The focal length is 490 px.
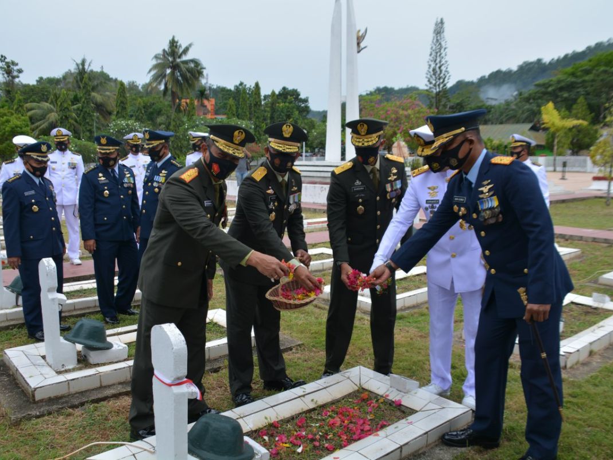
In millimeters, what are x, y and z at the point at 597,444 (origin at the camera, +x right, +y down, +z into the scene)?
(1996, 1470, 3360)

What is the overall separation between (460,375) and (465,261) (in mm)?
1344

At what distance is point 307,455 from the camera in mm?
3154

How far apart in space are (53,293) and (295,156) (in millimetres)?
2453

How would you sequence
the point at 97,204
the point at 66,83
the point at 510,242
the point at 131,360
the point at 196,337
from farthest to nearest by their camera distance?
the point at 66,83, the point at 97,204, the point at 131,360, the point at 196,337, the point at 510,242

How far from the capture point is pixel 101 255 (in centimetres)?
594

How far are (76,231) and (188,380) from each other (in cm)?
765

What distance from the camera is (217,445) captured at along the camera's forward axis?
2.51 m

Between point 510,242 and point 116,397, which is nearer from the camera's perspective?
point 510,242

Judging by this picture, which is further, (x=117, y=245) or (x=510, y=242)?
(x=117, y=245)

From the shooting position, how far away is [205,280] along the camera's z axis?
349 cm

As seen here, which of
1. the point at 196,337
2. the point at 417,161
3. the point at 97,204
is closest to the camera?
the point at 196,337

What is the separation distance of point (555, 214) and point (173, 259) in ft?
51.2

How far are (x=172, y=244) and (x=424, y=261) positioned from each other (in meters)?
6.82

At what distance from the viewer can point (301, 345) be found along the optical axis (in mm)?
5262

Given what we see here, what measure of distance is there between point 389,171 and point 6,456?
347 centimetres

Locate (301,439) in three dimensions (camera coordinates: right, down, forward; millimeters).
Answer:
(-30, 1403, 3289)

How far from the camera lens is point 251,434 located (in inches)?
129

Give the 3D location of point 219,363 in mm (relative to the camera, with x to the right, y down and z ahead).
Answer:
(-847, 1299, 4795)

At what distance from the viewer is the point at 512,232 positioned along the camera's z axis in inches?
118

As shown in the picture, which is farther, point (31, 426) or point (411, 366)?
point (411, 366)

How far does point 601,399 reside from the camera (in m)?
4.00

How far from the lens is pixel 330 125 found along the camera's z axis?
23.8 meters
